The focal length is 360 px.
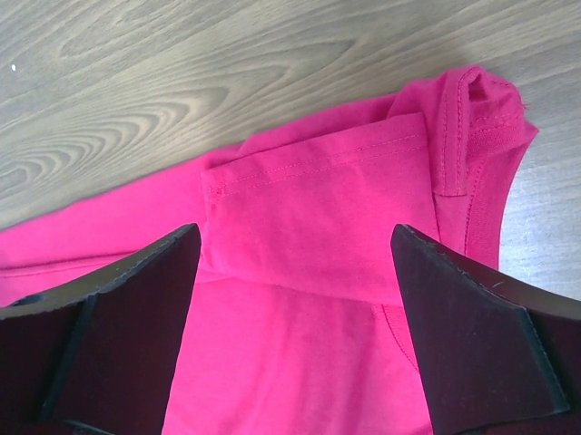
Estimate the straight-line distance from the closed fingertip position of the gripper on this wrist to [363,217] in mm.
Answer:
81

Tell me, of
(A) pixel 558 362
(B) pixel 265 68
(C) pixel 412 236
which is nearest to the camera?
(A) pixel 558 362

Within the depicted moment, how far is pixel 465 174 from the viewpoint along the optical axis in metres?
0.173

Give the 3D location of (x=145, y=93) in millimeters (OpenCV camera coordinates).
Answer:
(-113, -85, 271)

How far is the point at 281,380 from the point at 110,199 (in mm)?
215

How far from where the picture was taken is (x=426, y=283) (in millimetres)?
111

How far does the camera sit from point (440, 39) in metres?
0.197

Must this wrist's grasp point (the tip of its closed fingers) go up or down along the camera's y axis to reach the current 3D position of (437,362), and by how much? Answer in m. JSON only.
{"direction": "down", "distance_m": 0.031}

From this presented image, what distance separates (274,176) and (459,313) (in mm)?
165

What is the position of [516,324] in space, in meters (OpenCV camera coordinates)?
(0.043, 0.023, 0.064)

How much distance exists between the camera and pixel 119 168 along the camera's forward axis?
0.979ft

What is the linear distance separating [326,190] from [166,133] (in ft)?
0.454

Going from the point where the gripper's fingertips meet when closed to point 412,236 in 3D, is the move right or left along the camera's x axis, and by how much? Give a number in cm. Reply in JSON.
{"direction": "right", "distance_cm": 4.8}

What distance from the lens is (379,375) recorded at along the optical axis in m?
0.250

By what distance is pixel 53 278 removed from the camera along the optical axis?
0.351m

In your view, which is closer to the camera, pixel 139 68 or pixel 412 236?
pixel 412 236

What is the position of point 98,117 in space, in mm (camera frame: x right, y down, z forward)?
(-162, -72, 293)

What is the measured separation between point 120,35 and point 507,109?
269 mm

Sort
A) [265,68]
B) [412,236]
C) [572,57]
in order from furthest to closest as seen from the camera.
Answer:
1. [265,68]
2. [572,57]
3. [412,236]

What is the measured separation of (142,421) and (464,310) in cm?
9.4

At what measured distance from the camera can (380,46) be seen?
20.8cm

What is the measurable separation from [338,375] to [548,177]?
19.6 centimetres

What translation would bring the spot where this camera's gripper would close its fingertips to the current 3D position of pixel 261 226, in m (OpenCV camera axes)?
(-0.019, -0.002, 0.094)

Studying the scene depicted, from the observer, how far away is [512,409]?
68 millimetres

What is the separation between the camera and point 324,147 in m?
0.217

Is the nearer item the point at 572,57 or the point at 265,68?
the point at 572,57
